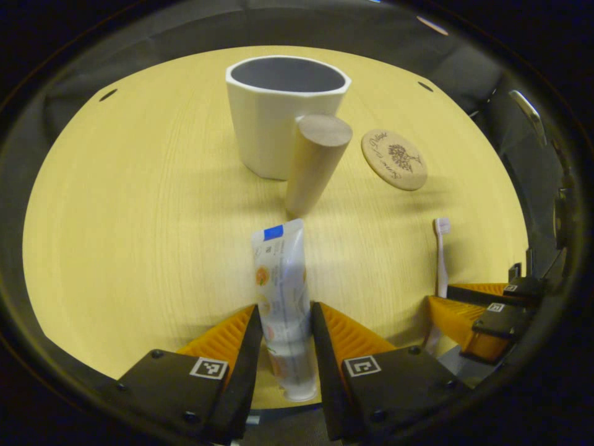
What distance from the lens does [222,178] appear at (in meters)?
0.17

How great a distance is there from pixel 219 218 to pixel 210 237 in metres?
0.02

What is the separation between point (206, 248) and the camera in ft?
0.49

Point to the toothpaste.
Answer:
(282, 291)

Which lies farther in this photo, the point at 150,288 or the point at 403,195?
the point at 403,195

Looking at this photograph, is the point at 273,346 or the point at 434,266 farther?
the point at 434,266

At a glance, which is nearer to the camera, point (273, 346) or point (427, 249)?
point (273, 346)

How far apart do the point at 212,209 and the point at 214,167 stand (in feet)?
0.16

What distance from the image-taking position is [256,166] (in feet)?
0.53

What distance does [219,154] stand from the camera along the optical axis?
6.93 inches

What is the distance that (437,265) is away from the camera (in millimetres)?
182

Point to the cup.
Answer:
[275, 111]

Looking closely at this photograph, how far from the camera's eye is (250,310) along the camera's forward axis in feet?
0.42

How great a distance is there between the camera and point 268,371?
12.2cm

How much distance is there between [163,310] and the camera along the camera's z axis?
0.13 m

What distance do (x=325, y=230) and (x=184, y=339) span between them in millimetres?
169

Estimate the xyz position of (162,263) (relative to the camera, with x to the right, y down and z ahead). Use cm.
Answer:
(-11.6, 3.9, 13.9)

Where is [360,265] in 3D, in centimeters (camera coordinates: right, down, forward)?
(5.7, 4.2, 16.7)

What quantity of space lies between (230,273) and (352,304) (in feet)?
0.36
